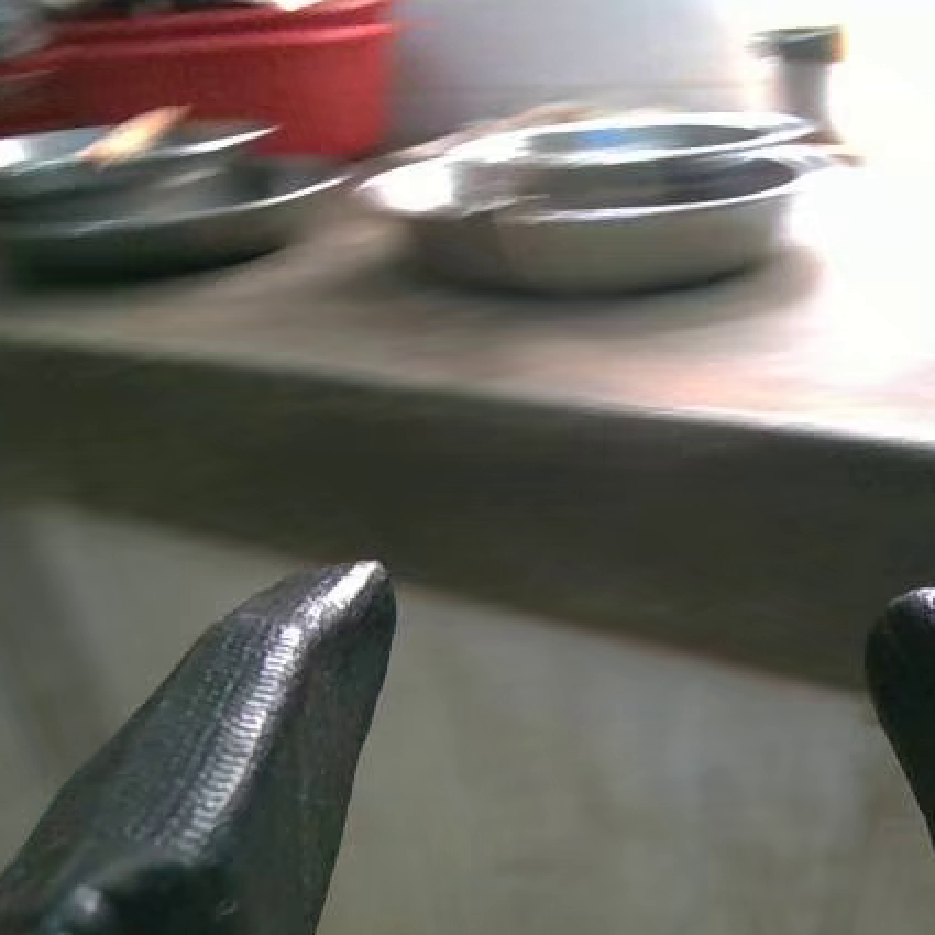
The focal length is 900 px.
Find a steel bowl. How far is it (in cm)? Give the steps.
Position in the image: (707, 218)
Opposite edges: (408, 229), (785, 219)
Apparent span = √((785 - 408)² + (229 - 219)²) = 377 px
Real span ≈ 14.0 cm
Distance = focal length × real span / apparent span = 900 × 14.0 / 377 = 33.4 cm
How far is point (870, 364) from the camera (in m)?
0.257
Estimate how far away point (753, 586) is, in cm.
24.7
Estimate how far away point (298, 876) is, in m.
0.071
